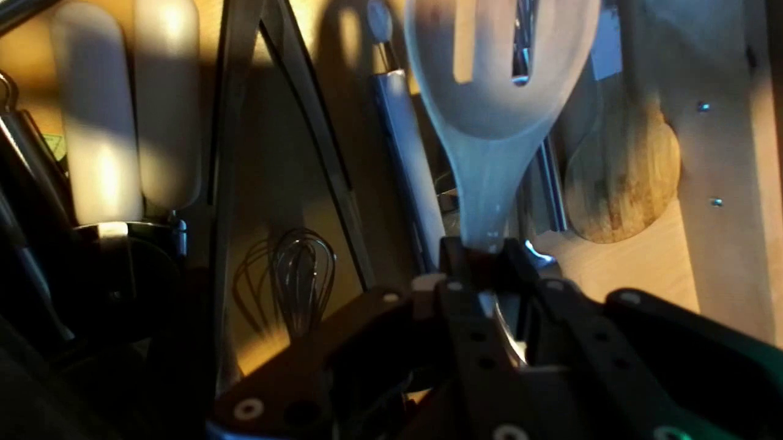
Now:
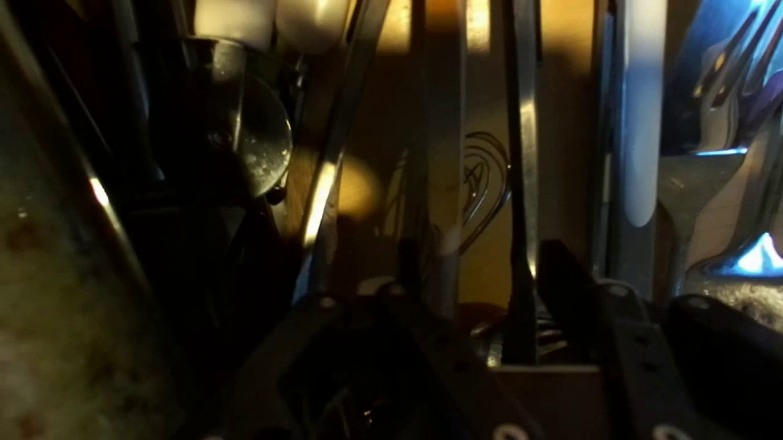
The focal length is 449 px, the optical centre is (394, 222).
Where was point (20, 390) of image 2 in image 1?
out of view
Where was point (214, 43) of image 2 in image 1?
[96, 226]
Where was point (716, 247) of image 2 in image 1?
hidden
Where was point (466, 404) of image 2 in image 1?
on the gripper
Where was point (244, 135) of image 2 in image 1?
[140, 285]
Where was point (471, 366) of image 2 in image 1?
on the gripper
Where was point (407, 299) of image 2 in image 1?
on the gripper
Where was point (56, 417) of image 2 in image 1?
out of view
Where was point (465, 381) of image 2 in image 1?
on the gripper
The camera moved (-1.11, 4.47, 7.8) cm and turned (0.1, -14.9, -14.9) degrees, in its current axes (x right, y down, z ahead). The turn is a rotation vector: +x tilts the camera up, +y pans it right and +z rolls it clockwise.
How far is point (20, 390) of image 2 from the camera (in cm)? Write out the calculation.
Match in image 1: out of view, so can't triangulate
Depth ~ 7.1 cm
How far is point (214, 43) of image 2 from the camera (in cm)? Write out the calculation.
Match in image 1: (96, 226)
Lens distortion: small
Corrected for the turn = (96, 226) rotated by (-0.1, 14.9, 14.9) degrees = (249, 173)
Disparity in y = 173 - 43 = 130 px
Pixels from centre = 173 - 222 = -49 px
Depth = (focal length * move down - pixels from centre * move ahead) / disparity = (449 * 4.47 - (-49) * 7.8) / 130 = (2007.03 - (-382.2)) / 130 = 2389.23 / 130 = 18.4 cm
